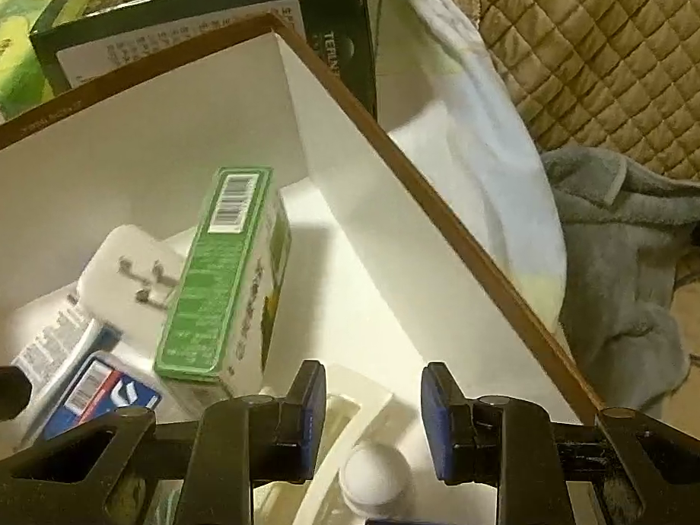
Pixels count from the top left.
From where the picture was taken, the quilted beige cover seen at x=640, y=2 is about 43.5 centimeters away.
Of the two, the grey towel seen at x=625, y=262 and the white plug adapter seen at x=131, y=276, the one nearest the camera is the white plug adapter.
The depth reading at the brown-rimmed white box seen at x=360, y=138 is 21.4 centimeters.
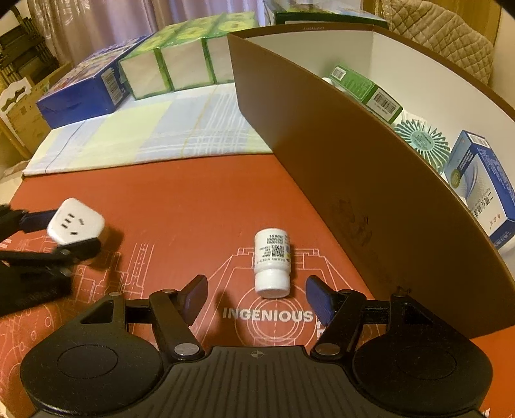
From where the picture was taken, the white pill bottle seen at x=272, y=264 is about 16.5 centimeters away.
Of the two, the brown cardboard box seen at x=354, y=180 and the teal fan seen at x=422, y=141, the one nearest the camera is the brown cardboard box.
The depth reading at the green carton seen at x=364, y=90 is 22.2 centimeters.
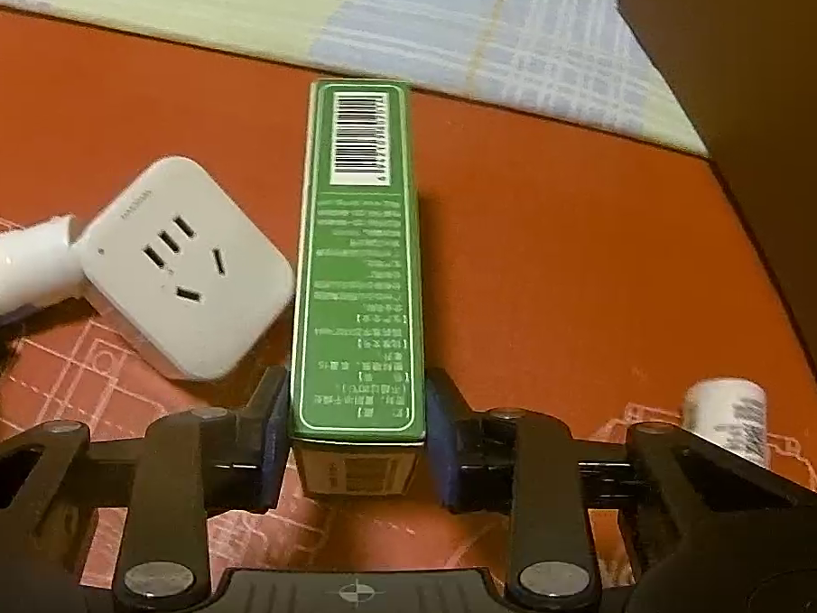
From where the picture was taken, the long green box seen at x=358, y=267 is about 14.5 centimeters away.
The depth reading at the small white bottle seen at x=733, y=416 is 16.9 centimeters.
